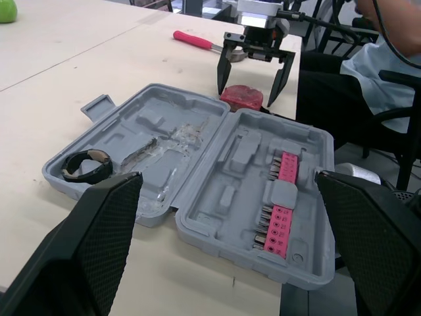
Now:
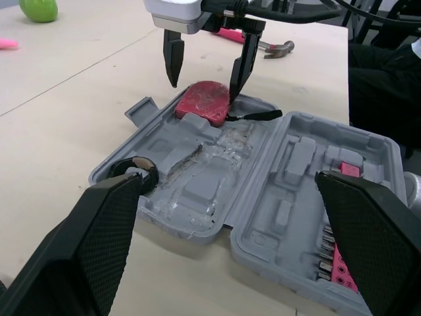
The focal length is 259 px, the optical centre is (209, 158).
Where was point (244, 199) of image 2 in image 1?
[191, 185]
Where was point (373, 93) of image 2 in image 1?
[329, 97]
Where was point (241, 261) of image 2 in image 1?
[185, 237]
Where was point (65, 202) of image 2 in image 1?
[18, 194]
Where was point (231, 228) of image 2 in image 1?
[177, 209]
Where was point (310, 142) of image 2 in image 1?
[256, 135]
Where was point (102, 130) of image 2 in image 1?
[60, 127]
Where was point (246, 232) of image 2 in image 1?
[190, 212]
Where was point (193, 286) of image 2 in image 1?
[141, 262]
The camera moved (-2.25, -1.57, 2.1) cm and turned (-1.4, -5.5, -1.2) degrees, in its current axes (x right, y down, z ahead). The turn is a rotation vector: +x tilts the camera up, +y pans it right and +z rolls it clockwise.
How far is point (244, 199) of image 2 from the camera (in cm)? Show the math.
Match in image 1: (191, 185)
Lens distortion: small
With the camera's turn undone = (191, 185) rotated by (1.4, 5.5, 1.2) degrees = (215, 178)
Disparity in x = 215 - 244 = -29 px
Pixels from centre = 215 - 209 = 6 px
Depth = (focal length * move right - pixels from centre * move ahead) / disparity = (259 * (-2.25) - 6 * 2.1) / (-29) = (-582.75 - 12.6) / (-29) = -595.35 / (-29) = 20.5 cm
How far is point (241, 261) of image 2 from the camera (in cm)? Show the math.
Match in image 1: (185, 237)
Lens distortion: small
With the camera's turn undone = (185, 237) rotated by (1.4, 5.5, 1.2) degrees = (208, 230)
Disparity in x = 208 - 241 = -33 px
Pixels from centre = 208 - 209 = -1 px
Depth = (focal length * move right - pixels from centre * move ahead) / disparity = (259 * (-2.25) - (-1) * 2.1) / (-33) = (-582.75 - (-2.1)) / (-33) = -580.65 / (-33) = 17.6 cm
